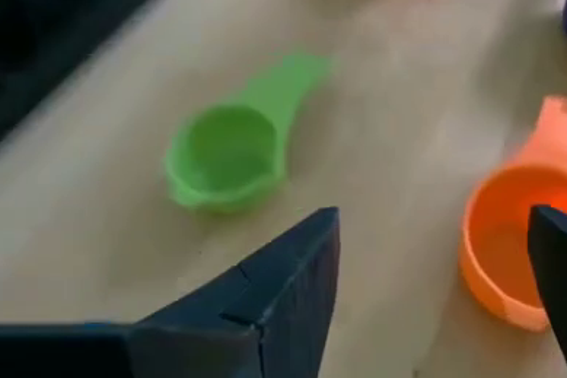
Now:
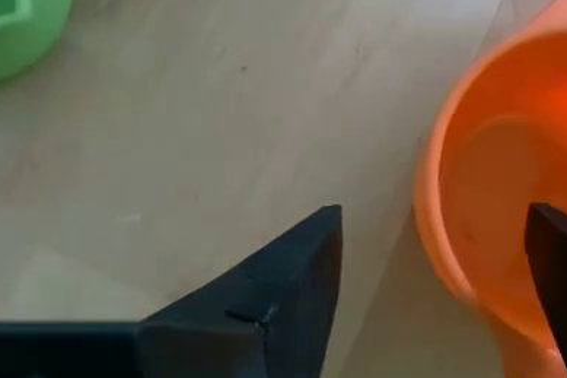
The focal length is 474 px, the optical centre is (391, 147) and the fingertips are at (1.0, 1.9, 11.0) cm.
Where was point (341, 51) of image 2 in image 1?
[414, 188]
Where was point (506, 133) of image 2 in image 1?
[504, 226]
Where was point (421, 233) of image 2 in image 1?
[467, 278]
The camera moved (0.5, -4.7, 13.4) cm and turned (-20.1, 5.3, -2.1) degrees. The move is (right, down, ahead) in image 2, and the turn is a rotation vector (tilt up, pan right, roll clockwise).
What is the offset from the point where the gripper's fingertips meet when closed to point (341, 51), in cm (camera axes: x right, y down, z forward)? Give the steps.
Match in image 1: (414, 188)
Lens distortion: small
Corrected for the turn = (414, 188) rotated by (20.1, -5.3, 2.1) degrees = (371, 19)
Parallax in y = 19 - 51 = -32 px
Pixels from centre = 19 - 147 = -128 px
Depth = (focal length · move down - pixels from centre · move ahead) / parallax = (474 · (-4.7) - (-128) · 13.4) / (-32) = (-2227.8 - (-1715.2)) / (-32) = -512.6 / (-32) = 16.0 cm
Right of the camera = (x - centre x) · depth / focal length = (341 - 391) · 16.0 / 474 = -1.7 cm
Down from the camera = (y - centre y) · depth / focal length = (51 - 147) · 16.0 / 474 = -3.2 cm
From the fingertips = (right, down, depth) - fingertips = (-1.7, -3.2, 16.0) - (1.0, 1.9, 11.0) = (-2.7, -5.1, 5.0) cm
Would the fingertips close on that exact spot? no
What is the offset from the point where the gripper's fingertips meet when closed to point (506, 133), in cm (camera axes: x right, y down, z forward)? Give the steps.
Match in image 1: (504, 226)
Lens distortion: small
Corrected for the turn = (504, 226) rotated by (20.1, -5.3, 2.1) degrees = (458, 61)
Parallax in y = 61 - 133 = -72 px
Pixels from centre = 61 - 147 = -86 px
Depth = (focal length · move down - pixels from centre · move ahead) / parallax = (474 · (-4.7) - (-86) · 13.4) / (-72) = (-2227.8 - (-1152.4)) / (-72) = -1075.4 / (-72) = 14.9 cm
Right of the camera = (x - centre x) · depth / focal length = (506 - 391) · 14.9 / 474 = 3.6 cm
Down from the camera = (y - centre y) · depth / focal length = (133 - 147) · 14.9 / 474 = -0.4 cm
From the fingertips = (right, down, depth) - fingertips = (3.6, -0.4, 14.9) - (1.0, 1.9, 11.0) = (2.6, -2.3, 3.9) cm
Would the fingertips close on that exact spot? no
